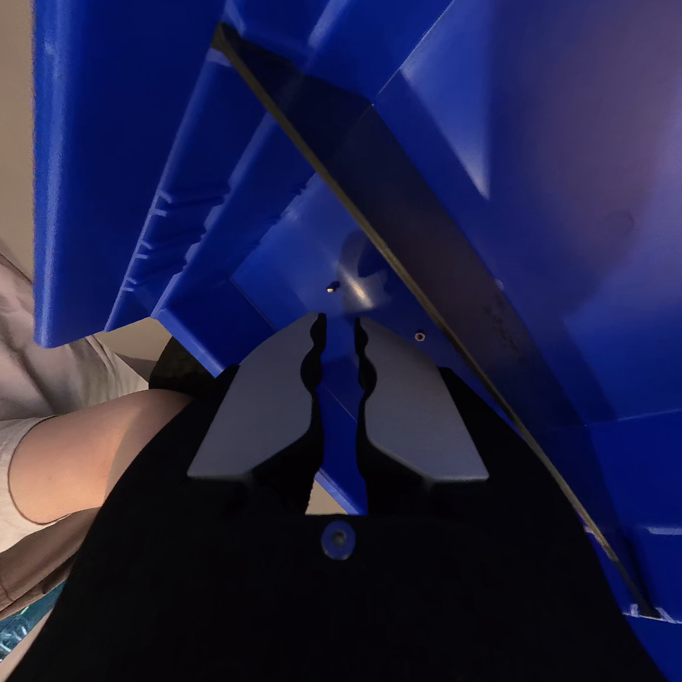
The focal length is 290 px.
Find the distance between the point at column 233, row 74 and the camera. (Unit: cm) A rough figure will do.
Approximately 6cm.
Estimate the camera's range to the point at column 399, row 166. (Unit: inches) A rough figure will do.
Approximately 4in.
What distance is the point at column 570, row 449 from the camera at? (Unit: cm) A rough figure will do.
Approximately 10cm.
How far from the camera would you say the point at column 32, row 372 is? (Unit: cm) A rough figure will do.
Approximately 34cm.
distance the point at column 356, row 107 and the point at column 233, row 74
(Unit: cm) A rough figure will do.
Approximately 4cm.
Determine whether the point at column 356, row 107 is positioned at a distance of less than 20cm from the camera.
Yes.
